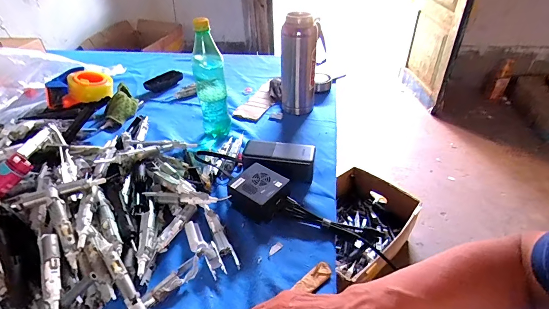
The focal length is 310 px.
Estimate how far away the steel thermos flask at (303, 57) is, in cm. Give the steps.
Edge pixels: (302, 11), (302, 115)
True size ≈ 24.2 cm
Size in pixels = 115 - 11 = 104 px
Depth = focal length · true size / size in pixels = 310 · 24.2 / 104 = 72.1 cm
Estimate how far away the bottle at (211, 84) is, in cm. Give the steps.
Edge pixels: (202, 17), (216, 137)
True size ≈ 24.9 cm
Size in pixels = √((216 - 202)² + (137 - 17)²) = 121 px
Depth = focal length · true size / size in pixels = 310 · 24.9 / 121 = 63.8 cm
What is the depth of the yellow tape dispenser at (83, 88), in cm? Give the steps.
Edge pixels: (45, 94), (113, 80)
True size ≈ 17.7 cm
Size in pixels = √((113 - 45)² + (94 - 80)²) = 69 px
Depth = focal length · true size / size in pixels = 310 · 17.7 / 69 = 79.5 cm
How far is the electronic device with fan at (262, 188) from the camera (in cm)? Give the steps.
Edge pixels: (233, 178), (278, 209)
True size ≈ 9.0 cm
Size in pixels = √((278 - 233)² + (209 - 178)²) = 55 px
Depth = focal length · true size / size in pixels = 310 · 9.0 / 55 = 50.7 cm
